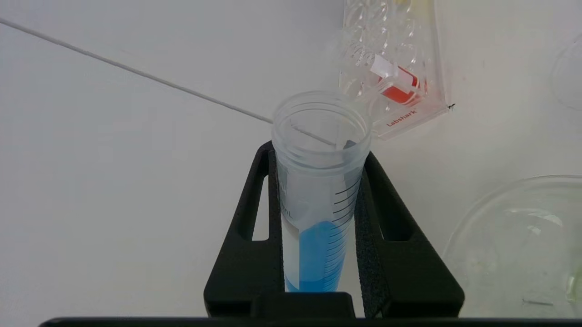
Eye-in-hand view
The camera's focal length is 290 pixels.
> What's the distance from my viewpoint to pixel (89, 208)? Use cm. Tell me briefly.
Approximately 25.7 centimetres.
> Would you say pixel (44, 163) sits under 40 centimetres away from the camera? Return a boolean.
true
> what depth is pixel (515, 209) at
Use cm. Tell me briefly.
The depth is 20.8 centimetres.
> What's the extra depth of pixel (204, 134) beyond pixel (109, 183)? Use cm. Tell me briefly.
About 5.8 centimetres.
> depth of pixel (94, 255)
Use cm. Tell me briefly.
It's 25.1 centimetres away.
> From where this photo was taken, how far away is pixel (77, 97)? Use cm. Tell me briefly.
It's roughly 27.2 centimetres from the lens.
